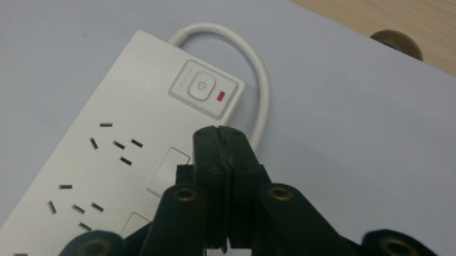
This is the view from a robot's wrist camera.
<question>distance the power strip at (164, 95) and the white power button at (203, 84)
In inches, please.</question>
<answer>1.0 in or so.</answer>
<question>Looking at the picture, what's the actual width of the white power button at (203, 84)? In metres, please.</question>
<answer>0.013 m wide.</answer>
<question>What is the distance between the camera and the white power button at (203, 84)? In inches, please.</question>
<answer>Estimated at 7.0 in.</answer>
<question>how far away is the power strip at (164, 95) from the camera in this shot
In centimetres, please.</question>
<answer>It's roughly 17.9 cm from the lens.</answer>
